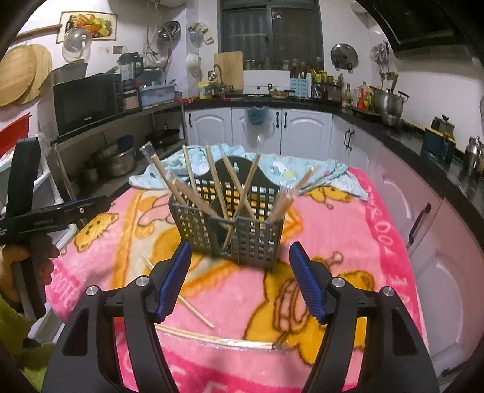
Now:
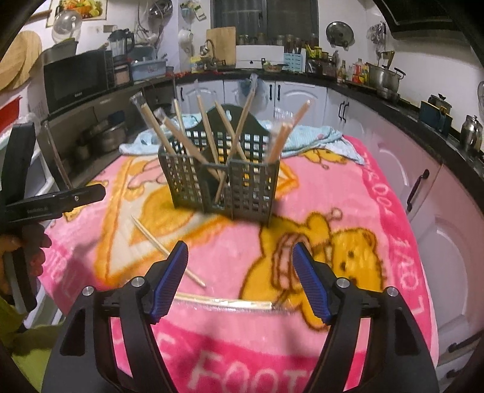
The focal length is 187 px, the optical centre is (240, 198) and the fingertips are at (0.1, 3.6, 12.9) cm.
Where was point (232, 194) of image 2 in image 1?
[239, 244]
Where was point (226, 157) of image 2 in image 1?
[233, 207]
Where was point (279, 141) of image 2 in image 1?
[284, 207]
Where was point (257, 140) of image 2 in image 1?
[263, 192]
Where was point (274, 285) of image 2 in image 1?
[275, 327]
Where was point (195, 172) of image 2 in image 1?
[204, 223]
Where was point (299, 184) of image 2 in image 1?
[304, 227]
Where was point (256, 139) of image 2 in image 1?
[262, 191]
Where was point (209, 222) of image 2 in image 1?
[217, 267]
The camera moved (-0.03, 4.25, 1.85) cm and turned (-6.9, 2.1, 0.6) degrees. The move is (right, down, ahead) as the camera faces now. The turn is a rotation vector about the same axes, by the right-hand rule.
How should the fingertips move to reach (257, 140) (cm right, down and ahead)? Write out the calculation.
In image 1: (263, 192)
Lens distortion: too large to triangulate
Depth by eye ≈ 27.9 cm
Right of the camera ≈ 2.6 cm
Down from the camera ≈ -9.0 cm
Offset = (right, down, depth) − fingertips = (2.6, -9.0, 27.9) − (0.1, 3.6, 12.9) = (2.5, -12.6, 15.0) cm
Between the fingers? no
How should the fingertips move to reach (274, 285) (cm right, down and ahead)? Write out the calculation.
In image 1: (275, 327)
Lens distortion: too large to triangulate
Depth by eye ≈ 20.9 cm
Right of the camera ≈ 4.2 cm
Down from the camera ≈ 10.7 cm
Offset = (right, down, depth) − fingertips = (4.2, 10.7, 20.9) − (0.1, 3.6, 12.9) = (4.1, 7.1, 8.0) cm
Between the fingers? no
